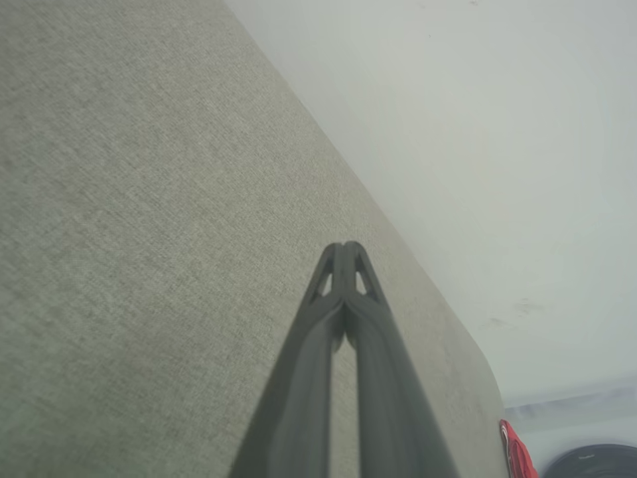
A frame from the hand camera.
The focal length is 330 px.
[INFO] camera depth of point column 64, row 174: 0.154 metres
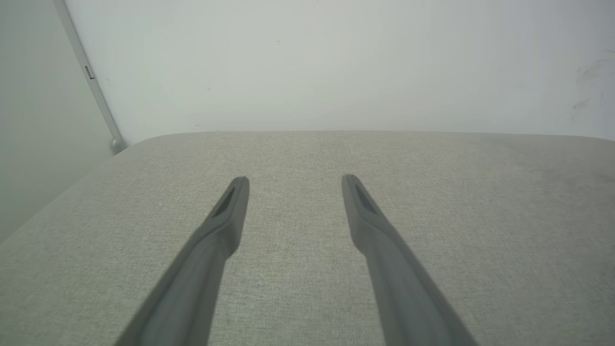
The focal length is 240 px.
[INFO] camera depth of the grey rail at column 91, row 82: 0.677 metres
